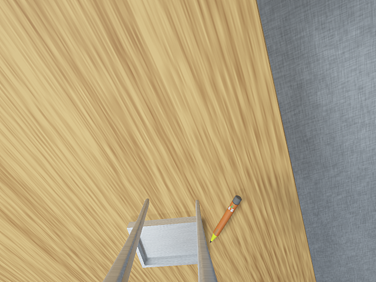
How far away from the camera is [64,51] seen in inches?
7.46

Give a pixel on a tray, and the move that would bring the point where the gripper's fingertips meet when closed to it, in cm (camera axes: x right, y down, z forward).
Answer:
[167,242], offset (-2.6, 14.1, 18.6)

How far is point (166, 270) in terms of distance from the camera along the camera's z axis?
342 mm

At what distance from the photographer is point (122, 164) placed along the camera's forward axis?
246 millimetres

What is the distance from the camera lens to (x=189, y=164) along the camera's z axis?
0.798 feet

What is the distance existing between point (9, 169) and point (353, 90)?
1.21 metres

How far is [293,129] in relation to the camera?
87.1 centimetres

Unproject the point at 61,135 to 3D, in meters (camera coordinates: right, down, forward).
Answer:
(-0.173, -0.007, 0.230)

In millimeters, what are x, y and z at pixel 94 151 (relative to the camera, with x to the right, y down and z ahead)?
(-133, 15, 238)

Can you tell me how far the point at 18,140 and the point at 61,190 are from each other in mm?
92

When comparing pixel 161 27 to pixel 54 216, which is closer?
pixel 161 27

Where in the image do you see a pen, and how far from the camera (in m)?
(226, 217), 0.267 m

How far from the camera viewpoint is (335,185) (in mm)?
999

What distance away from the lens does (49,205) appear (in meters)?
0.28

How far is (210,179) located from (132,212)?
0.14 meters

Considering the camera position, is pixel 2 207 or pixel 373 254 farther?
pixel 373 254

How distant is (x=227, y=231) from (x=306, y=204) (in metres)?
1.05

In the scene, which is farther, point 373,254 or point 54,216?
point 373,254

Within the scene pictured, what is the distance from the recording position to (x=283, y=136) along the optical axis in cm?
22.3
